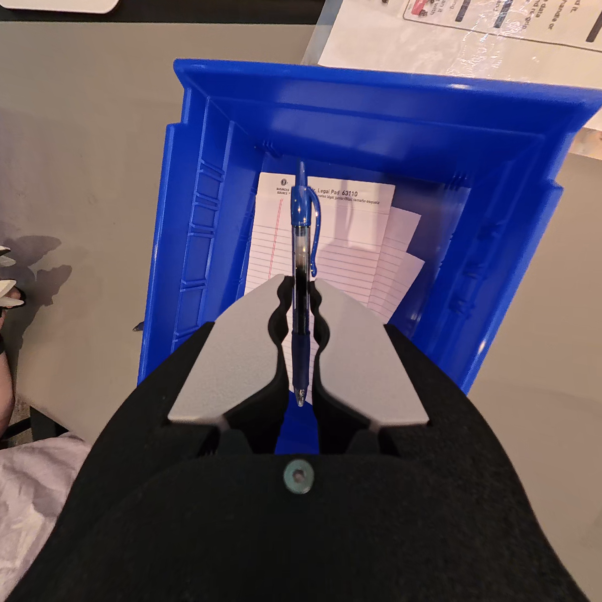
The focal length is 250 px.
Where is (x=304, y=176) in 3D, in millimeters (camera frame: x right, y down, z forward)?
(2, -59, 121)

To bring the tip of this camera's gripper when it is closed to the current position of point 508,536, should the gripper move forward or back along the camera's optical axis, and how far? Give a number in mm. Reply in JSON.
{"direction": "back", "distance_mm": 99}

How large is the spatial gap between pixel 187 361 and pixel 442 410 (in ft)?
0.239

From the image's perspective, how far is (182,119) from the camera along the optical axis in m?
0.166

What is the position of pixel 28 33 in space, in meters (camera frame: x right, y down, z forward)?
(-0.344, -0.337, 0.319)

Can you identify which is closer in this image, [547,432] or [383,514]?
[383,514]

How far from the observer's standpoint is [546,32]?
6.74 inches

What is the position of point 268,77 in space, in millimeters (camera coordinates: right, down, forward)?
(-18, -123, 139)

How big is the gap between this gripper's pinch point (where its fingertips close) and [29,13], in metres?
0.514

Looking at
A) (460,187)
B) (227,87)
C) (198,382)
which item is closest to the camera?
(198,382)

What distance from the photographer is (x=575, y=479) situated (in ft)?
0.677

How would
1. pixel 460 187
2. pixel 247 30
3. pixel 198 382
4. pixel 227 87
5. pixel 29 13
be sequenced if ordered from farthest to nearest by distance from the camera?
pixel 29 13
pixel 247 30
pixel 460 187
pixel 227 87
pixel 198 382

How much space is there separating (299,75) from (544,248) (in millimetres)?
209

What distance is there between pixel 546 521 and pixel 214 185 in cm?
40.0

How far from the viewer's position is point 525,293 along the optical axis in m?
0.199

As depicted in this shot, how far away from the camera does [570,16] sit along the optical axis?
16.6cm

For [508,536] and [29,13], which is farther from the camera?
[29,13]

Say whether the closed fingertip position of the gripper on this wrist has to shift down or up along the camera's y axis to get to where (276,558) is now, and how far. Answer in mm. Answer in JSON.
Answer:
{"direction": "down", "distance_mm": 50}

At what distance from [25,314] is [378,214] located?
564 millimetres

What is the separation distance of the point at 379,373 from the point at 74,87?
0.474 meters

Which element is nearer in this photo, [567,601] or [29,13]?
[567,601]

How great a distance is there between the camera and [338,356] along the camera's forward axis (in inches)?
3.16

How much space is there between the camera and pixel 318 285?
4.61 inches

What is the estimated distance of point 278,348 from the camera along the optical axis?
0.266 ft

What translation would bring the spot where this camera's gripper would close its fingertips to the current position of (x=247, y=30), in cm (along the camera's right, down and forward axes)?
(-4.9, -24.2, 9.2)

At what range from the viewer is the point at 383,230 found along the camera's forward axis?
217mm

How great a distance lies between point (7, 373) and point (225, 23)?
638 millimetres
